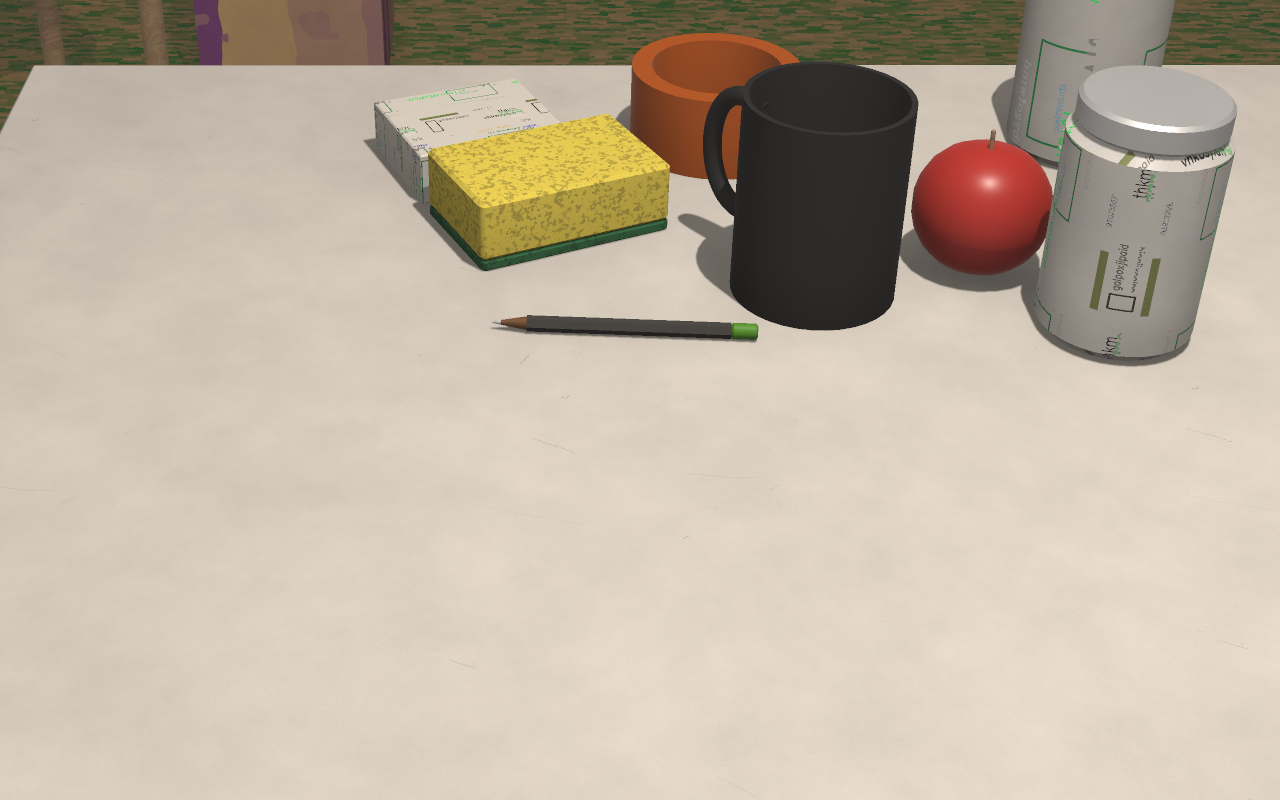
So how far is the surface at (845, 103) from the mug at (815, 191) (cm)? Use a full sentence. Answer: The segment joining the surface at (845, 103) and the mug at (815, 191) has a length of 8.2 cm.
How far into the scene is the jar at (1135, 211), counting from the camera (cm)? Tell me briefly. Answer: The camera depth at the jar at (1135, 211) is 84.0 cm.
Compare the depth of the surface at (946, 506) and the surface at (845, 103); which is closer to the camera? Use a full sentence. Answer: Between the surface at (946, 506) and the surface at (845, 103), the one closer to the camera is the surface at (946, 506).
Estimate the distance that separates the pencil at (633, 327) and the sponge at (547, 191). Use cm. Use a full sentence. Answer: The Euclidean distance from the pencil at (633, 327) to the sponge at (547, 191) measures 9.6 cm.
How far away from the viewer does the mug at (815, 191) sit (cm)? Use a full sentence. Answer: The distance between the lens and the mug at (815, 191) is 86.3 cm.
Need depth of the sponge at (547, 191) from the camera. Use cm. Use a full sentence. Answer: In this image, the depth of the sponge at (547, 191) is roughly 93.7 cm.
